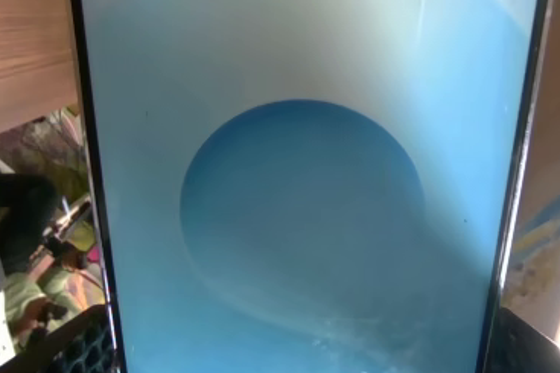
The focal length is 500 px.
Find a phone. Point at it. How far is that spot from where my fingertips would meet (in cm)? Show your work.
Where the fingertips would meet: at (301, 328), depth ~ 9.5 cm
Phone: at (308, 47), depth ~ 7.3 cm
Forward = object depth - fingertip depth = 7.3 - 9.5 = -2.2 cm
Right of the fingertips ~ 0.1 cm
Down from the fingertips ~ -4.9 cm
Straight-line distance = sqrt(forward**2 + right**2 + down**2) = sqrt((-2.2)**2 + 0.1**2 + (-4.9)**2) = 5.4 cm
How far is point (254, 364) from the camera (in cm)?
9.0
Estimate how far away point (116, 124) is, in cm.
7.7
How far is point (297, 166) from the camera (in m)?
0.079
